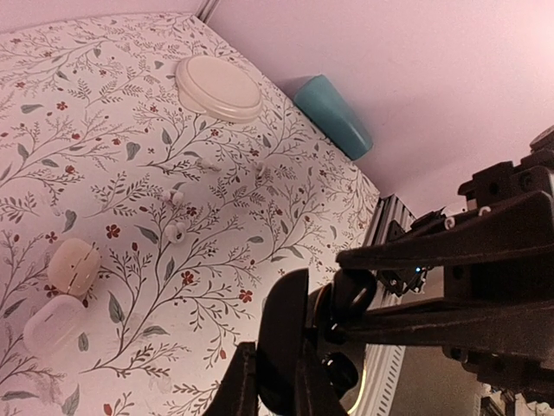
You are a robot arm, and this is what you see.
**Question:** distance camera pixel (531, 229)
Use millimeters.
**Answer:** 70 millimeters

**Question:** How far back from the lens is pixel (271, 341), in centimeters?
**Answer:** 8.3 centimeters

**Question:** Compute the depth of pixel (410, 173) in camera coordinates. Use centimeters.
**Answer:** 70.3 centimeters

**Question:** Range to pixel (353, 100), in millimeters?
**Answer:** 675 millimeters

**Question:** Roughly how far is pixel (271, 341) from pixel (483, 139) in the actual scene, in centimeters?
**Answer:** 72.7 centimeters

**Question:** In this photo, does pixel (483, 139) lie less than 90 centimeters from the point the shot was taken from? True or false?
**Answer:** true

